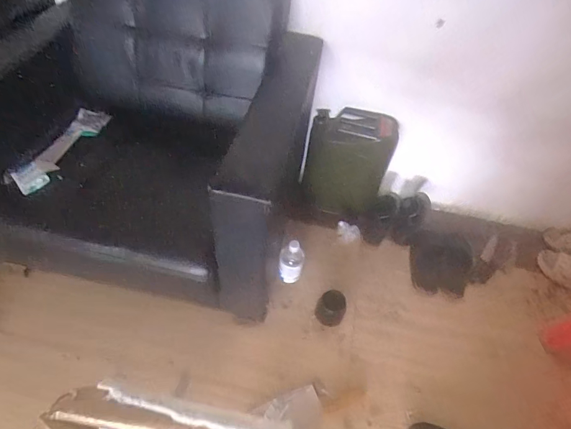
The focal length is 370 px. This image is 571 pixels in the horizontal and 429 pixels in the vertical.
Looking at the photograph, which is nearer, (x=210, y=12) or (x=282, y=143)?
(x=210, y=12)

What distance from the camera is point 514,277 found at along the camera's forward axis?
1.230 m

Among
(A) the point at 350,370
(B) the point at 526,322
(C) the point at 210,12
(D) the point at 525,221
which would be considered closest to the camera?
(C) the point at 210,12

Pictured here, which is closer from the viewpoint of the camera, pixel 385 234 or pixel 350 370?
pixel 350 370

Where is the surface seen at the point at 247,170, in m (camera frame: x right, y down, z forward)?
(-0.121, -0.138, 1.178)

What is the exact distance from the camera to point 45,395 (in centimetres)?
90.4

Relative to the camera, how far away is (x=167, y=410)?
0.267 meters

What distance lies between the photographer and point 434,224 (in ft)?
4.229

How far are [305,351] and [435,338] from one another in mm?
398

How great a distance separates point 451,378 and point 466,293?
11.59 inches

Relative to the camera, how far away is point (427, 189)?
51.42 inches

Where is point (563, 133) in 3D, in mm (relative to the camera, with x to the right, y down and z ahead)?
(893, -258, 1196)

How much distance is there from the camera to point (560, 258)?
4.053 feet

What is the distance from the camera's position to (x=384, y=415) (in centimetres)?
91.8

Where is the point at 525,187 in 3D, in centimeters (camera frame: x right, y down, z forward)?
(82.6, -9.3, 128.5)

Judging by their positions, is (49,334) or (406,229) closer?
(49,334)

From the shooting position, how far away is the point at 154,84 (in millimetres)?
1038

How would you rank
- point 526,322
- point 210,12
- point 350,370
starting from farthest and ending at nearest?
point 526,322 > point 350,370 > point 210,12

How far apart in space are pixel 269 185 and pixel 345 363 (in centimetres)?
60.3

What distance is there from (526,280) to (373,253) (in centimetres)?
50.7

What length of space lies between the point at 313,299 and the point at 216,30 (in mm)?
778

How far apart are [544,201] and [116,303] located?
140.4 cm

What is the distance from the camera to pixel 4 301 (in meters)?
1.036
